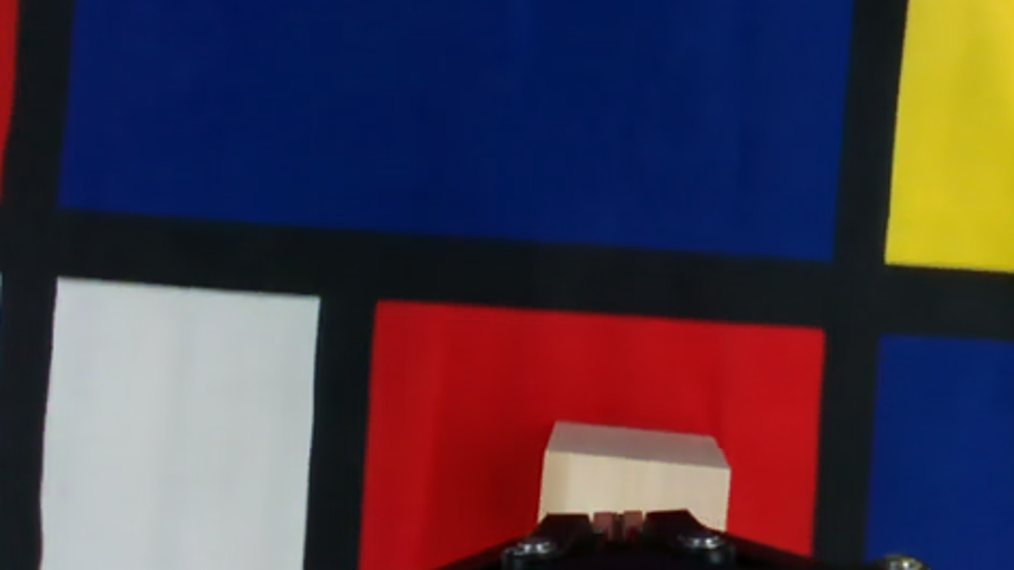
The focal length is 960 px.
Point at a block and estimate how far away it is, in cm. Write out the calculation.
Location: (620, 470)
Endpoints: (543, 468), (728, 481)
Size in the image = √((728 - 543)² + (481 - 468)²) = 185 px
Actual size ≈ 6.0 cm
Distance from the camera = focal length × actual size / size in the image = 960 × 6.0 / 185 = 31.1 cm
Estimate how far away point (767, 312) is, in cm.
37.1
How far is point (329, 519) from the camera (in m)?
0.367
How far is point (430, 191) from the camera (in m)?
0.367
